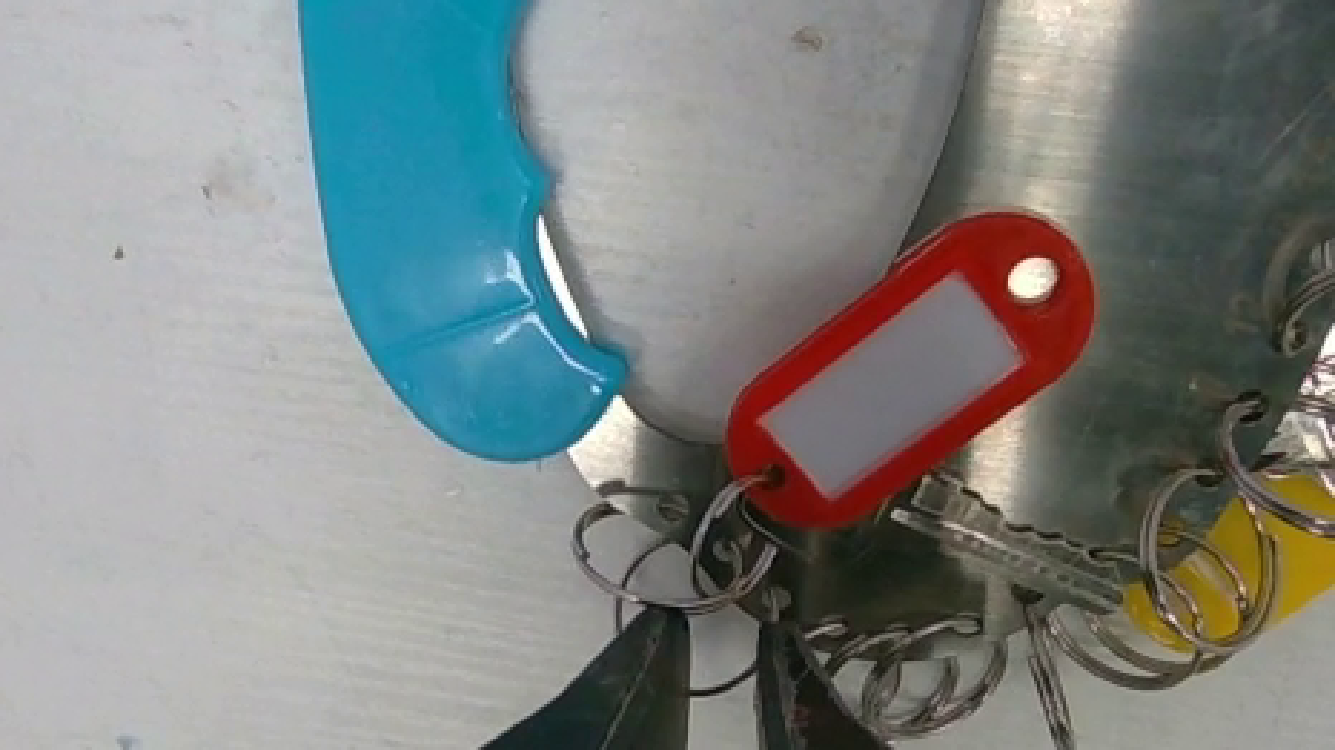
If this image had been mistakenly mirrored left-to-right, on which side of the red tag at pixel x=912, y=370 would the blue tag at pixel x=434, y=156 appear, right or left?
right
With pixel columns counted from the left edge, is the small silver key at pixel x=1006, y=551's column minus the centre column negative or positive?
positive
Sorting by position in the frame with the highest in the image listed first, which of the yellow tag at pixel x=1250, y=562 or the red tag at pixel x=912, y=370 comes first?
the red tag
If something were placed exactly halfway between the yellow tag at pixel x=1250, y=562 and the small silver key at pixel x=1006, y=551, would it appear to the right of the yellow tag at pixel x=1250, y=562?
no
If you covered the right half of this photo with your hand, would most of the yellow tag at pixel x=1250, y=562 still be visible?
no
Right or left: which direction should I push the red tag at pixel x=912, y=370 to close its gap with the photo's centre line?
left
